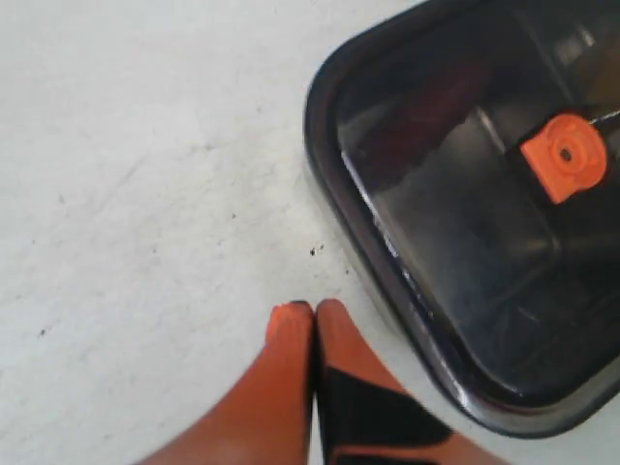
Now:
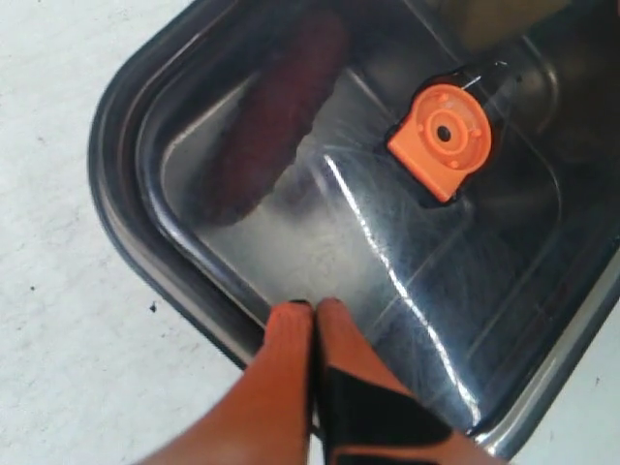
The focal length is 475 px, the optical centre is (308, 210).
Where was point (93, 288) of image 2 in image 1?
[274, 226]
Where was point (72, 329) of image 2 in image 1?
[254, 253]
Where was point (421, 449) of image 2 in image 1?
on the gripper
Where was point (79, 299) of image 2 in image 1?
[263, 232]
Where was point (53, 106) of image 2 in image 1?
[271, 87]
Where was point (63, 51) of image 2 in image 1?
[284, 50]
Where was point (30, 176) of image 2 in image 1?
[246, 134]
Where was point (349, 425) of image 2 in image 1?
on the gripper
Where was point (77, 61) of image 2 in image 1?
[293, 59]
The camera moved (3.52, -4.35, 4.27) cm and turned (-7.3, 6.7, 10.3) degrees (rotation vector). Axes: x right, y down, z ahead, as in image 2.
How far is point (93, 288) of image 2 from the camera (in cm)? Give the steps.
Match in image 1: (274, 226)
Lens distortion: small
Without the rotation = (274, 226) rotated by (7.3, -6.7, -10.3) degrees = (215, 176)
Disparity in x = 215 - 93 = 122 px
Pixels from centre = 215 - 308 = -93 px
Depth = (focal length * move right - pixels from centre * move ahead) / disparity = (475 * 3.52 - (-93) * 4.27) / 122 = (1672 - (-397.11)) / 122 = 2069.11 / 122 = 17.0 cm
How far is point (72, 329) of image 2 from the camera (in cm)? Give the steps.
Match in image 1: (254, 253)
Lens distortion: small
Without the rotation = (254, 253) rotated by (7.3, -6.7, -10.3) degrees = (201, 207)
Disparity in x = 201 - 72 = 129 px
Pixels from centre = 201 - 308 = -107 px
Depth = (focal length * move right - pixels from centre * move ahead) / disparity = (475 * 3.52 - (-107) * 4.27) / 129 = (1672 - (-456.89)) / 129 = 2128.89 / 129 = 16.5 cm
